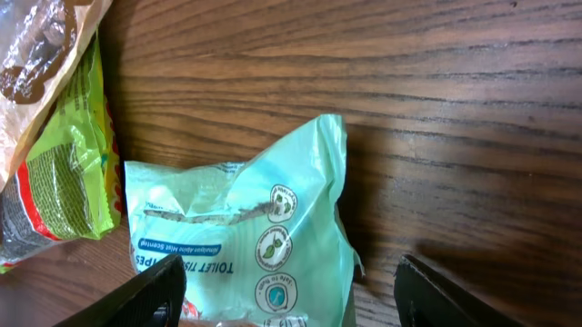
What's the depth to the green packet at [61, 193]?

0.191 m

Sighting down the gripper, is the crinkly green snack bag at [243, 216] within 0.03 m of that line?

yes

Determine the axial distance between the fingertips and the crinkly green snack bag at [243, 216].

0.019 m

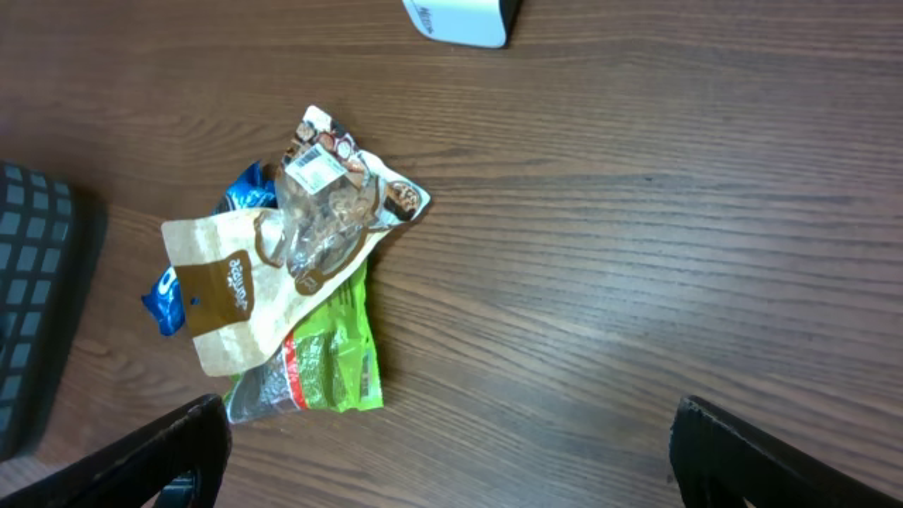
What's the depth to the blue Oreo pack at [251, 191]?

0.433 m

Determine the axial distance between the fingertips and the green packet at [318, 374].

0.224 m

